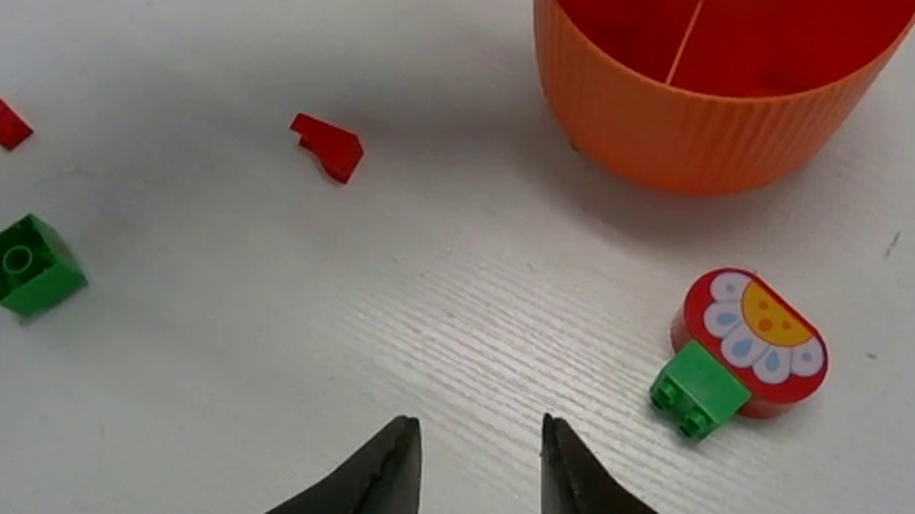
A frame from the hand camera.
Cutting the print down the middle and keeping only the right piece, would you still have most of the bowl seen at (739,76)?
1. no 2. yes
2
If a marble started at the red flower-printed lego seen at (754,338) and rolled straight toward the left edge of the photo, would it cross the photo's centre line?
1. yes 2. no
1
